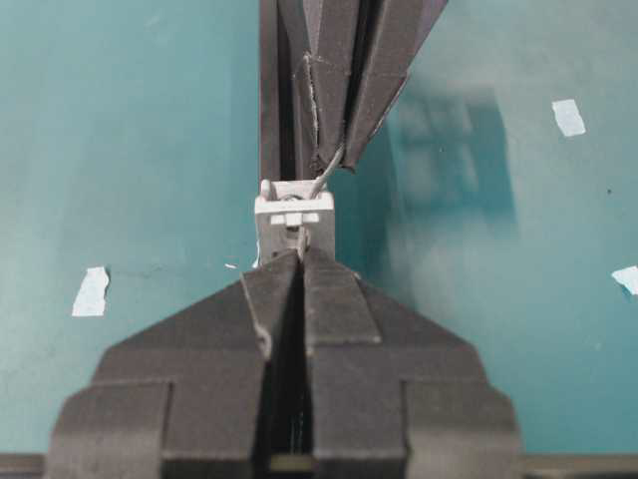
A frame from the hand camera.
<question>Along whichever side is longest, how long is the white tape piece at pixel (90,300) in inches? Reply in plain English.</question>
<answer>Approximately 0.7 inches.</answer>
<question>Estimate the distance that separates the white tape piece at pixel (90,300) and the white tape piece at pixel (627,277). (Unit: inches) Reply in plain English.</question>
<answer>I'd say 7.0 inches.</answer>
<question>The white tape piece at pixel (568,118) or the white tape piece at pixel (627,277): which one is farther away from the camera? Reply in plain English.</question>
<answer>That would be the white tape piece at pixel (568,118).</answer>
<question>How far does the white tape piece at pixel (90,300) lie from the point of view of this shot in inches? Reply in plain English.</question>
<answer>Approximately 8.5 inches.</answer>
